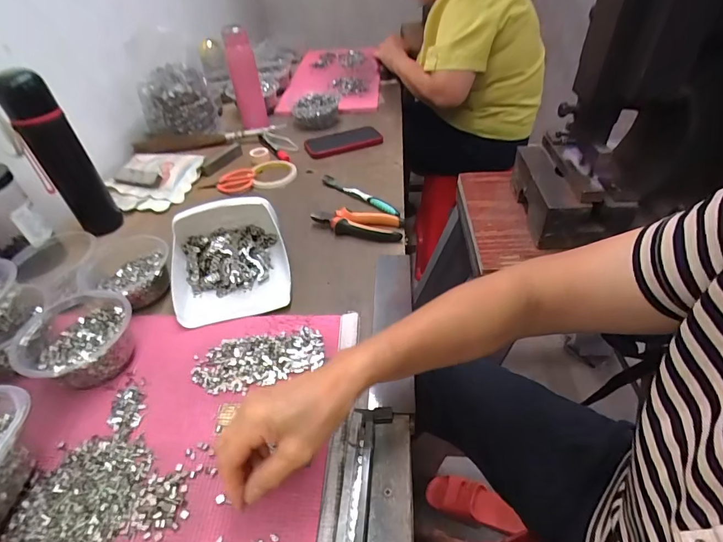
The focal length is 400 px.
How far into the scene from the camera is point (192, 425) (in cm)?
40.5

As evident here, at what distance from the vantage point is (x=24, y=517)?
34.2 cm

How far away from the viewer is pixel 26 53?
0.776 metres

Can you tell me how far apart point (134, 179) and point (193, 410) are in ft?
1.812

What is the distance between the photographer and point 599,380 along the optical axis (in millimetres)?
1064

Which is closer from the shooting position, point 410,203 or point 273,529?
point 273,529

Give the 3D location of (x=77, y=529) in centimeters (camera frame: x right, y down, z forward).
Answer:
(-24.1, 21.9, 33.6)

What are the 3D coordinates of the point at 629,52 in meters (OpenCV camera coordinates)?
(0.331, -0.270, 0.489)

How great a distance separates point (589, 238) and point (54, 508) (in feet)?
2.411

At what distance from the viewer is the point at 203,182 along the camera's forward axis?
0.799 m

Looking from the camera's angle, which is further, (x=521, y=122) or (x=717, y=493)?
(x=521, y=122)

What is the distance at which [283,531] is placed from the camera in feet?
1.083

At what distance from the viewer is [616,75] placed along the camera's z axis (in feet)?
1.688

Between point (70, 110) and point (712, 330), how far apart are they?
112.9 cm

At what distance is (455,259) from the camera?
0.960m

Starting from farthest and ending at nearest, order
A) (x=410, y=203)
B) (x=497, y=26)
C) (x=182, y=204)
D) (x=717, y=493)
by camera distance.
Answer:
(x=410, y=203) > (x=497, y=26) > (x=182, y=204) > (x=717, y=493)

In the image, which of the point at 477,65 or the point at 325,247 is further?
the point at 477,65

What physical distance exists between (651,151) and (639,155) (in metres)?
0.017

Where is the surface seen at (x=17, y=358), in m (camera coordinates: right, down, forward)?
(-0.347, 0.088, 0.400)

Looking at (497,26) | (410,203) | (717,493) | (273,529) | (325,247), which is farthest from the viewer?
(410,203)

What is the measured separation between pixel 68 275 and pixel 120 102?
0.534 metres

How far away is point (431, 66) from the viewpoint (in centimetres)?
104.4

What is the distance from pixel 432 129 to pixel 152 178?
77.6 cm
